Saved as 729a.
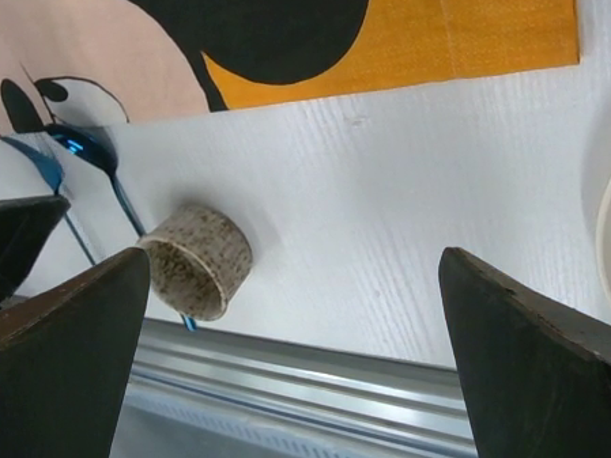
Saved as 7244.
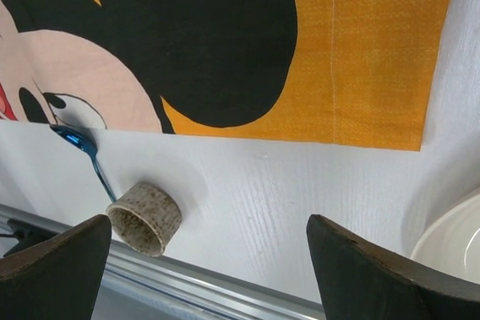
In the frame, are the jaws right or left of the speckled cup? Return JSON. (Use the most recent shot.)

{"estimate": "right"}

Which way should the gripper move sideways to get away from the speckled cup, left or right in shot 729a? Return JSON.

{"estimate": "right"}

